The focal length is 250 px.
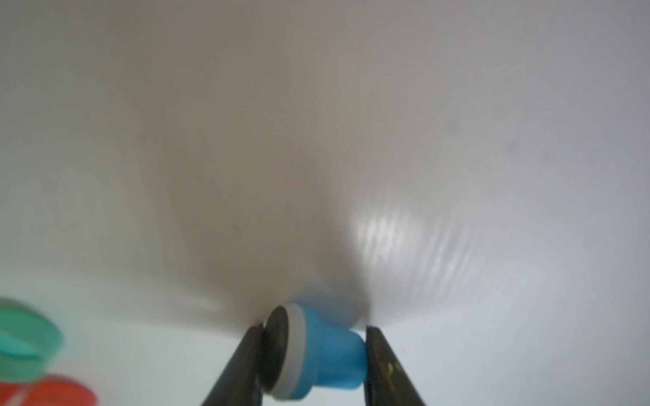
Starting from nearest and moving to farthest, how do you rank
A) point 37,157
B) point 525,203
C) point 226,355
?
1. point 37,157
2. point 525,203
3. point 226,355

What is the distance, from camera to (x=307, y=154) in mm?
67

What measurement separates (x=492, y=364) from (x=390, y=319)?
6.4 cm

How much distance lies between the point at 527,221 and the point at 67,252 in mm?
146

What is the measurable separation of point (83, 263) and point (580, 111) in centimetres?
14.9

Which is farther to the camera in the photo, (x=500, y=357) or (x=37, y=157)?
(x=500, y=357)

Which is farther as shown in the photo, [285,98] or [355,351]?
[355,351]

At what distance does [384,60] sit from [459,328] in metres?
0.106

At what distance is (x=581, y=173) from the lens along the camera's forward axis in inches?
3.01

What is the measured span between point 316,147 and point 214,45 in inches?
1.27

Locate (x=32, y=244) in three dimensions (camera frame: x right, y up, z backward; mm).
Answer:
(-88, -11, -69)

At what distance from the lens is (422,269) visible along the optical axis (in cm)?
9.1

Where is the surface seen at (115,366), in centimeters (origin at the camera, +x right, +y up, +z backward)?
(-8.6, -6.2, -9.6)

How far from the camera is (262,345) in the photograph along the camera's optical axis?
86 mm

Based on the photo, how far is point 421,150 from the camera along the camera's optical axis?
69mm

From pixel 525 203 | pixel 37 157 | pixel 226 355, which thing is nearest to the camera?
pixel 37 157

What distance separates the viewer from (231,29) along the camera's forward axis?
5.3 cm

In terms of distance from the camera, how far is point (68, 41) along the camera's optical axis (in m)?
0.050

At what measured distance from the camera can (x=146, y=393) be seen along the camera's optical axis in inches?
4.16

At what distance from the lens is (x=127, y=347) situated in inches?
3.62

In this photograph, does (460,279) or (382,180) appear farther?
(460,279)

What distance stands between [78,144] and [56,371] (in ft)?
0.314

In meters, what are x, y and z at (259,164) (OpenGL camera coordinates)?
(-0.018, 0.010, -0.067)
